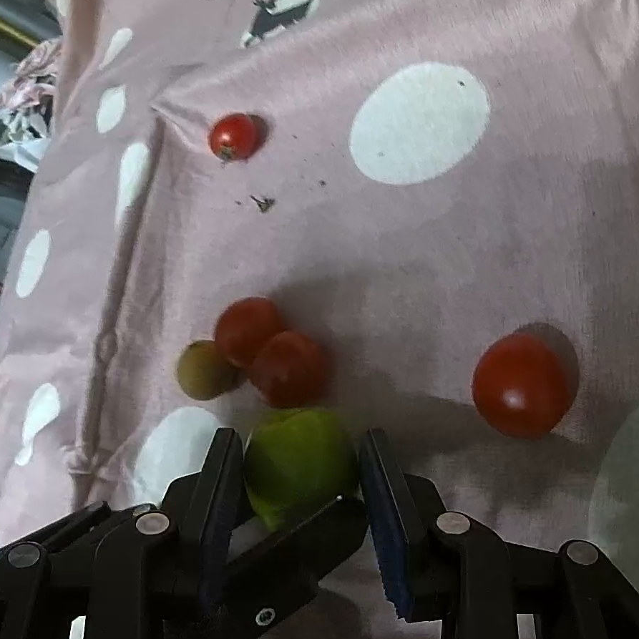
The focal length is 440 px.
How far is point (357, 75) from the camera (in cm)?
20.0
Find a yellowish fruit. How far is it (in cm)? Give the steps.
Pixel: (202, 371)
Edges: (182, 351), (224, 394)
Size in pixels = sqrt((224 - 182)^2 + (394 - 351)^2) = 60 px
Real size: about 2.5 cm
Distance from the camera = focal length * real size / size in pixels = 440 * 2.5 / 60 = 18.3 cm
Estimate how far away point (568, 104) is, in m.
0.132
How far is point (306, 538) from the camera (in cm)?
9.5
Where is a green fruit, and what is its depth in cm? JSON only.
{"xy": [298, 464], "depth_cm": 10.9}
